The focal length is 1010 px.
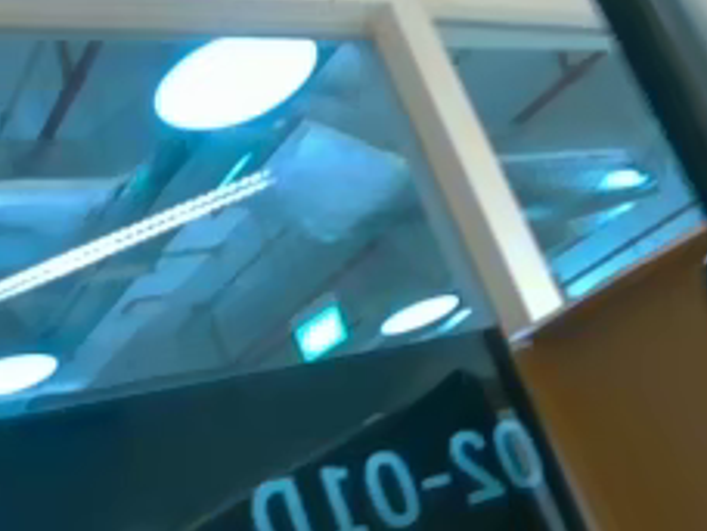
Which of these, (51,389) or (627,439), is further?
(627,439)

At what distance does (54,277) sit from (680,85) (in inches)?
42.29

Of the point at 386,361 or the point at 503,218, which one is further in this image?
the point at 503,218

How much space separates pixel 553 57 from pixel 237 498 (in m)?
1.163

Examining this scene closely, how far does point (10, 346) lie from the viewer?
111.9 centimetres

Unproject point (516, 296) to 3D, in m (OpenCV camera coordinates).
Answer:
(0.209, 0.040, 1.373)

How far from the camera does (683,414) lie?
1.163 meters

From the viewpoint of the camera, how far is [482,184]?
4.698ft

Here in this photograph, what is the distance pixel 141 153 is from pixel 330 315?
0.335 m

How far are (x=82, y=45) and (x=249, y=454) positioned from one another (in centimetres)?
56.5

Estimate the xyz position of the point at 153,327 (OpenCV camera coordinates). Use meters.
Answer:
(-0.247, 0.076, 1.216)

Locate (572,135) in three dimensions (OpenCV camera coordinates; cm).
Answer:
(42.6, -26.0, 208.1)

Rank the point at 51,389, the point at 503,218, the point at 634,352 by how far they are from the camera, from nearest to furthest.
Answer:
1. the point at 51,389
2. the point at 634,352
3. the point at 503,218

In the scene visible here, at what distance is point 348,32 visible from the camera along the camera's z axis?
150.7cm

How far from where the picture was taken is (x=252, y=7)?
1.362m

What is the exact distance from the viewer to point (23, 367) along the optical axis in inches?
43.88

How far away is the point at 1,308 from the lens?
1.135 m

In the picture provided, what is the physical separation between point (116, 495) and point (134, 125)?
1.821 feet

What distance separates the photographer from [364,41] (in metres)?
1.547

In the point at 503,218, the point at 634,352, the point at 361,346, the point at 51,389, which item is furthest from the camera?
the point at 503,218

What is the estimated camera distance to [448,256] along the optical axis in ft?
4.777

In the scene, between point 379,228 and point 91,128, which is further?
point 379,228

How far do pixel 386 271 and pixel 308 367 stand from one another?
0.273 metres
